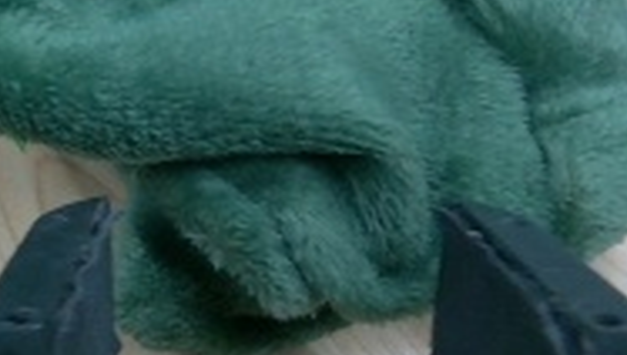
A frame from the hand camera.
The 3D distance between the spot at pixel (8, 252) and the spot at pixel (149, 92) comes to 5.8 centimetres.
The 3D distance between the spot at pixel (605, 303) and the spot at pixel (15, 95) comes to 7.9 centimetres.
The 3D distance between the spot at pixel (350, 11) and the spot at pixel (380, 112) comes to 2.1 centimetres.
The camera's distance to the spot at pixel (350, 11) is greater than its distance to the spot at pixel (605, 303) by 4.1 centimetres.
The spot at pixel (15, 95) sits 9.9 centimetres from the camera.
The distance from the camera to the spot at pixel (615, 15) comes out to 13.7 centimetres.
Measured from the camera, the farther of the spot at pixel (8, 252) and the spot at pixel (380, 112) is the spot at pixel (8, 252).
